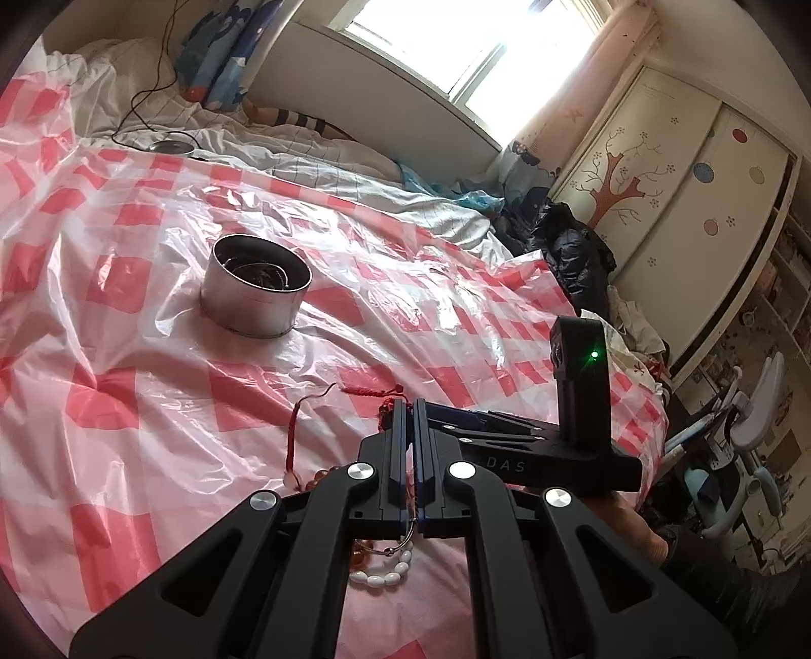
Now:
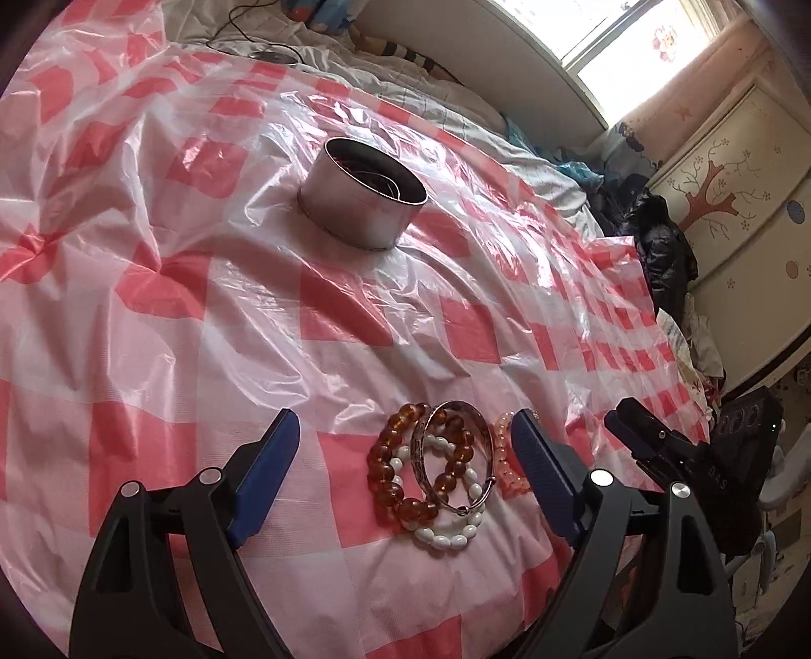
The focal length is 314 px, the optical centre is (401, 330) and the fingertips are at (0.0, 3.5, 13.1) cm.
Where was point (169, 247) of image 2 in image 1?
[100, 364]
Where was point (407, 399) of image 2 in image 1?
[320, 466]
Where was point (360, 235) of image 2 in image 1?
[255, 328]
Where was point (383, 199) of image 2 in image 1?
[268, 293]
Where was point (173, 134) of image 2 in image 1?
[86, 253]
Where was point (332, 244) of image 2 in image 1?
[234, 340]
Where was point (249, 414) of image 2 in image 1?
[188, 501]
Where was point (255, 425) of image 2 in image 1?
[194, 509]
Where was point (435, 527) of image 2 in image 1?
[368, 570]
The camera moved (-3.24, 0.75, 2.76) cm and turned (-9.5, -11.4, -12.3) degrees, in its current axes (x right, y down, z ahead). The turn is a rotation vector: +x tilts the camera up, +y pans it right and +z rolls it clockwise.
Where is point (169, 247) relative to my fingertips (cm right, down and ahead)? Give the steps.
In image 1: (100, 364)
Lens distortion: too large to triangulate
Estimated depth: about 14.4 cm
Right of the camera: about -13.8 cm
Down from the camera: about -5.0 cm
Offset = (right, down, depth) - fingertips = (-13.8, -5.0, 14.4) - (0.0, 3.5, 13.1) = (-13.8, -8.5, 1.3) cm
Between the fingers? no
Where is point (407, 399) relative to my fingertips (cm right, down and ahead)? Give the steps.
In image 1: (320, 466)
Lens distortion: too large to triangulate
Estimated depth: about 17.9 cm
Right of the camera = (x - centre x) * depth / focal length = (407 - 401) * 17.9 / 314 = 0.3 cm
Down from the camera = (y - centre y) * depth / focal length = (399 - 330) * 17.9 / 314 = 3.9 cm
Offset = (right, down, depth) - fingertips = (0.3, 3.9, 17.9) - (0.0, 3.5, 13.1) = (0.3, 0.4, 4.8) cm
Between the fingers? no
